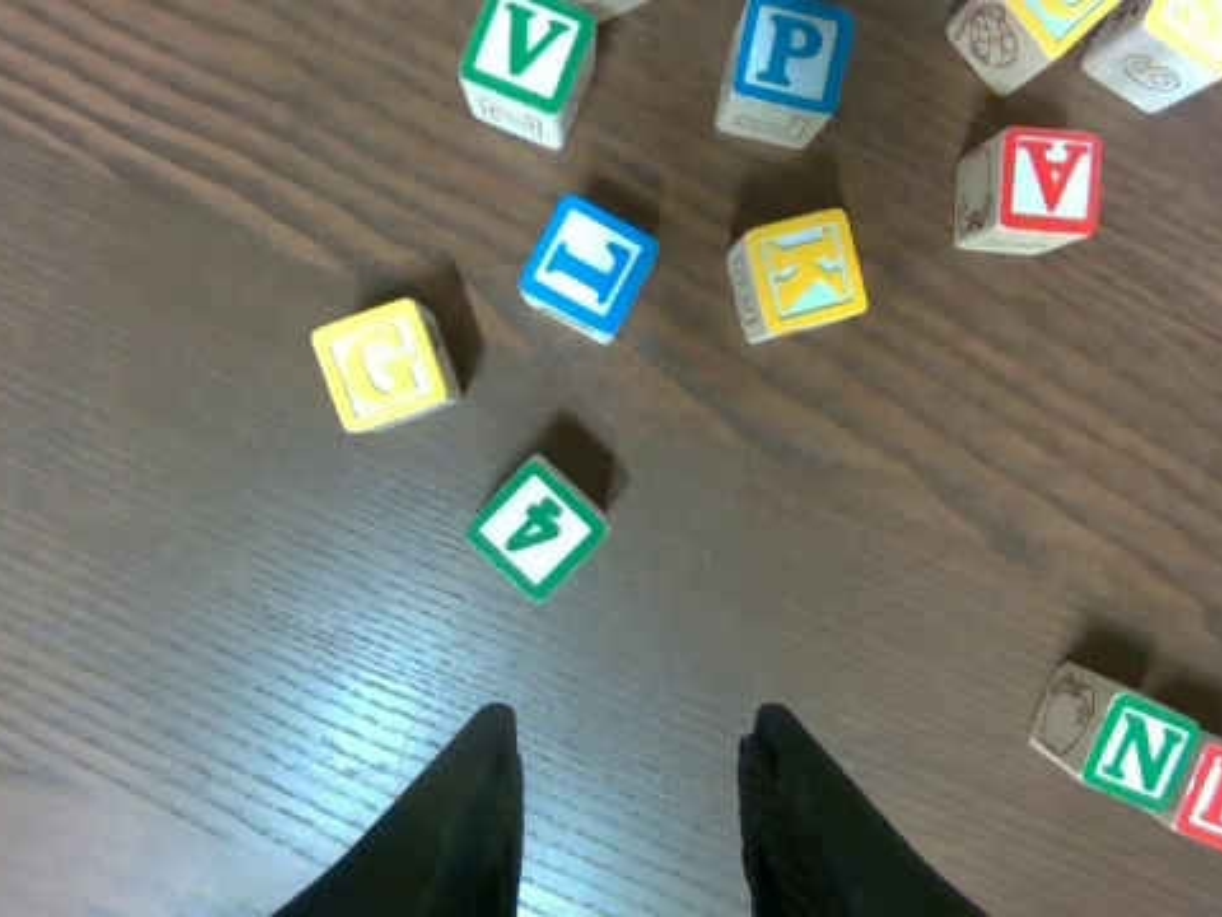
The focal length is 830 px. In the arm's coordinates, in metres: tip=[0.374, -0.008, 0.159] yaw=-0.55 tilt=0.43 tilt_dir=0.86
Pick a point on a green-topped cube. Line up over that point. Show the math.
Green-topped cube: pixel (535, 533)
Spot straight below the gripper: (583, 564)
Offset right in the image ≈ -0.013 m
Offset up in the image ≈ 0.008 m
Image right, in the arm's axes = (cos(yaw), sin(yaw)) = (cos(-0.55), sin(-0.55)) = (0.853, -0.523)
Image up, in the arm's axes = (-sin(yaw), cos(yaw)) = (0.523, 0.853)
Move = offset right · image right + offset up · image up = -0.013 · (0.853, -0.523) + 0.008 · (0.523, 0.853) = (-0.007, 0.014) m
Target = tip + move = (0.374, -0.008) + (-0.007, 0.014) = (0.367, 0.006) m
Distance to move = √((-0.007)² + 0.014²) = 0.016 m
Lined up to begin with (within 0.02 m)? 0.016 < 0.02, so yes
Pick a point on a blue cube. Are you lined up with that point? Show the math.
Blue cube: pixel (594, 258)
Spot straight below the gripper: (583, 564)
Offset right in the image ≈ 0.003 m
Offset up in the image ≈ 0.085 m
Image right, in the arm's axes = (cos(yaw), sin(yaw)) = (cos(-0.55), sin(-0.55)) = (0.853, -0.523)
Image up, in the arm's axes = (-sin(yaw), cos(yaw)) = (0.523, 0.853)
Move = offset right · image right + offset up · image up = 0.003 · (0.853, -0.523) + 0.085 · (0.523, 0.853) = (0.047, 0.071) m
Target = tip + move = (0.374, -0.008) + (0.047, 0.071) = (0.421, 0.063) m
Distance to move = √(0.047² + 0.071²) = 0.085 m
Lined up (within 0.02 m)? 0.085 ≥ 0.02, so no
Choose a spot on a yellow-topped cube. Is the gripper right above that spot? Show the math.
Yellow-topped cube: pixel (383, 357)
Spot straight below the gripper: (583, 564)
Offset right in the image ≈ -0.055 m
Offset up in the image ≈ 0.058 m
Image right, in the arm's axes = (cos(yaw), sin(yaw)) = (cos(-0.55), sin(-0.55)) = (0.853, -0.523)
Image up, in the arm's axes = (-sin(yaw), cos(yaw)) = (0.523, 0.853)
Move = offset right · image right + offset up · image up = -0.055 · (0.853, -0.523) + 0.058 · (0.523, 0.853) = (-0.017, 0.078) m
Target = tip + move = (0.374, -0.008) + (-0.017, 0.078) = (0.357, 0.070) m
Distance to move = √((-0.017)² + 0.078²) = 0.080 m
Lined up (within 0.02 m)? 0.080 ≥ 0.02, so no
